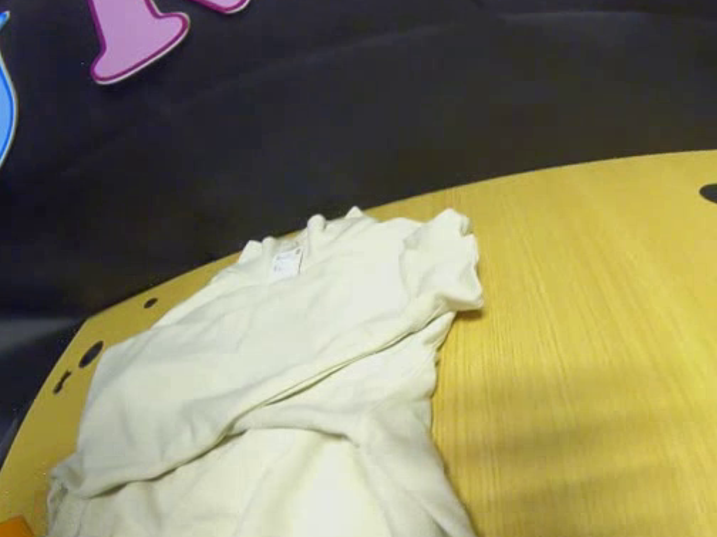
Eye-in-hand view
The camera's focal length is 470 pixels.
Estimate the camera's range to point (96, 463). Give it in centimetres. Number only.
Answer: 33.4
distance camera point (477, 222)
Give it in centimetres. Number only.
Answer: 47.1
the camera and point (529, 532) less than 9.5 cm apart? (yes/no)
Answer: no
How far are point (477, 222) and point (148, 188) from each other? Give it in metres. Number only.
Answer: 0.405
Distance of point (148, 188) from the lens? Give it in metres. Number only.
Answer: 0.539
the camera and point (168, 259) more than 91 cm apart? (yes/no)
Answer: no
